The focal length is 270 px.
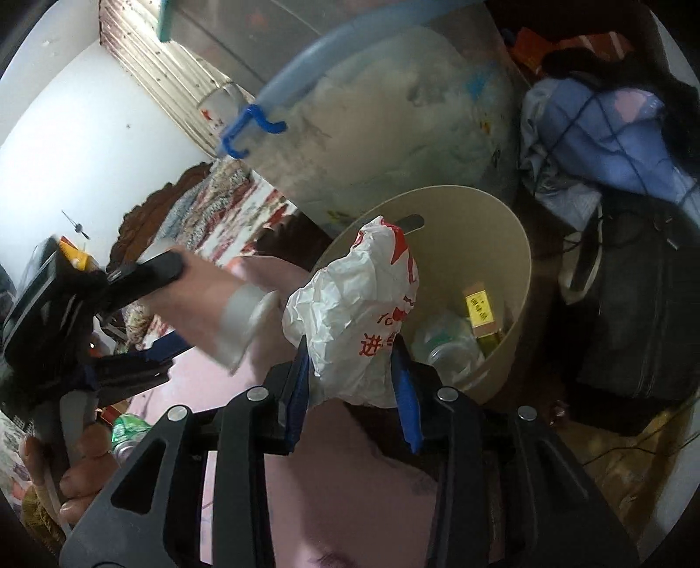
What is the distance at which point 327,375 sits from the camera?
103mm

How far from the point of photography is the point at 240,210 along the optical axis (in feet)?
3.808

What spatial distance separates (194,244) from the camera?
1.383 meters

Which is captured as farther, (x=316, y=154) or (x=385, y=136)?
(x=316, y=154)

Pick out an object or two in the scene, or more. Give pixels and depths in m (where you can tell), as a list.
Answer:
- yellow-labelled box (481, 310): 0.232 m
- plastic bottle (446, 345)
- crumpled white wrapper (355, 306): 0.099 m

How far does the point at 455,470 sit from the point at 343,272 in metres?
0.079

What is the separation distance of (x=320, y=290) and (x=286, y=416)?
52 mm

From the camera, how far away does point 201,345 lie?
12.7 cm

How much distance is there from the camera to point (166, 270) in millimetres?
116

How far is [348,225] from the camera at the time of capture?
48.6 centimetres

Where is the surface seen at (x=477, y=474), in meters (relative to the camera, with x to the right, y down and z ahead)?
(0.031, 0.047, 0.047)

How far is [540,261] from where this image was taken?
35.2 cm

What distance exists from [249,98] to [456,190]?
41.1 cm

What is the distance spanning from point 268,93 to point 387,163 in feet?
0.511

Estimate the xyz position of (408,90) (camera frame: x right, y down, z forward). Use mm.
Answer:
(54, -174, 198)

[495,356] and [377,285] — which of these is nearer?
[377,285]

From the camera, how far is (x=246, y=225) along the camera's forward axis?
88.0 centimetres

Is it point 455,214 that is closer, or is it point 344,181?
point 455,214
